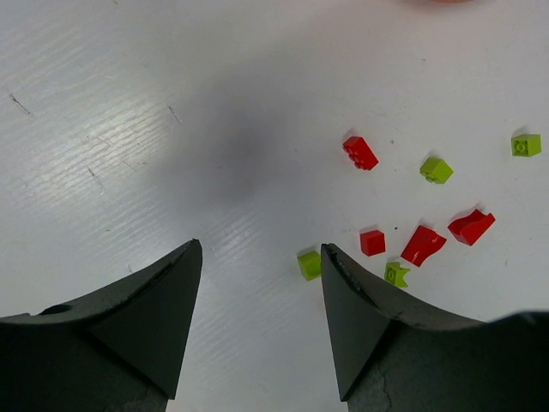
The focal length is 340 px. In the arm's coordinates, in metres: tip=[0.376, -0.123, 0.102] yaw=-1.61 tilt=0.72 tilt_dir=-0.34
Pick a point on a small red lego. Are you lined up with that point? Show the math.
Small red lego: pixel (425, 242)
Spot straight below the gripper: (233, 207)
Gap right in the picture ≈ 0.155 m
Gap up in the picture ≈ -0.034 m
Picture right, in the arm's axes = (cos(yaw), sin(yaw)) = (cos(-1.61), sin(-1.61)) = (-0.039, -0.999)
Picture up, in the arm's axes = (-sin(yaw), cos(yaw)) = (0.999, -0.039)
Move = gap right × picture right + gap up × picture up = 0.155 × (-0.039, -0.999) + (-0.034) × (0.999, -0.039) = (-0.040, -0.154) m
Goal = tip + move = (0.376, -0.123) + (-0.040, -0.154) = (0.336, -0.277) m
Distance to move = √((-0.040)² + (-0.154)²) = 0.159 m
Lined up (within 0.02 m)? 0.159 ≥ 0.02, so no
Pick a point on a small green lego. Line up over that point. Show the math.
Small green lego: pixel (435, 169)
Spot straight below the gripper: (233, 207)
Gap right in the picture ≈ 0.155 m
Gap up in the picture ≈ 0.026 m
Picture right, in the arm's axes = (cos(yaw), sin(yaw)) = (cos(-1.61), sin(-1.61)) = (-0.039, -0.999)
Picture up, in the arm's axes = (-sin(yaw), cos(yaw)) = (0.999, -0.039)
Move = gap right × picture right + gap up × picture up = 0.155 × (-0.039, -0.999) + 0.026 × (0.999, -0.039) = (0.020, -0.156) m
Goal = tip + move = (0.376, -0.123) + (0.020, -0.156) = (0.396, -0.279) m
Distance to move = √(0.020² + (-0.156)²) = 0.157 m
Lined up before the move (within 0.02 m)? 0.157 ≥ 0.02, so no
